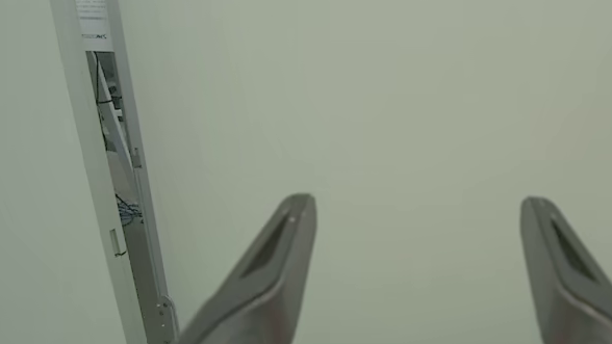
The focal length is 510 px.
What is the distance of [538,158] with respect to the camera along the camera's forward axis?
562 mm

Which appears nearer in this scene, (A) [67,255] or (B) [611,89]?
(B) [611,89]

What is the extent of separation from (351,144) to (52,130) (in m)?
0.339

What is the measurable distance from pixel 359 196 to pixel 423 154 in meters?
0.113

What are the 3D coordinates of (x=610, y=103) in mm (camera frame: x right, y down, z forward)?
(333, -77, 510)

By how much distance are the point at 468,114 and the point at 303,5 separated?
0.257 meters

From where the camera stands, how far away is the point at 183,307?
3.044 ft

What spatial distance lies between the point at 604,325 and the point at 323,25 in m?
0.630

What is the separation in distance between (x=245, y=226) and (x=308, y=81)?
25.6 cm

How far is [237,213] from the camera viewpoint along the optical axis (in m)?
0.815

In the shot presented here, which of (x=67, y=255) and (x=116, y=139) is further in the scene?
(x=116, y=139)

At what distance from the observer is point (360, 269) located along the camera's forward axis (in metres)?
0.728

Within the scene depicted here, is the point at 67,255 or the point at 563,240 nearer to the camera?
the point at 563,240

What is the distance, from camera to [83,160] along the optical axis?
603 mm

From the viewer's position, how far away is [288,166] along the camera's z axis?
74.4 centimetres

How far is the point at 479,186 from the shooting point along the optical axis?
0.608m

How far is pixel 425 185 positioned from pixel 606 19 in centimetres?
28.6

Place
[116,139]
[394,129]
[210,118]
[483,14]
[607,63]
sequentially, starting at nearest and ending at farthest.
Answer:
[607,63] → [483,14] → [394,129] → [210,118] → [116,139]

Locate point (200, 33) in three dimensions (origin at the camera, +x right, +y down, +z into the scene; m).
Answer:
(-0.146, -0.196, 0.761)

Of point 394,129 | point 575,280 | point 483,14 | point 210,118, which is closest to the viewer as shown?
point 575,280

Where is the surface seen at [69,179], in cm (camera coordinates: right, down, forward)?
(-25.0, 0.9, 59.0)

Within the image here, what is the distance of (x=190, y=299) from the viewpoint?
36.01 inches

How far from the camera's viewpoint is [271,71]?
28.28 inches
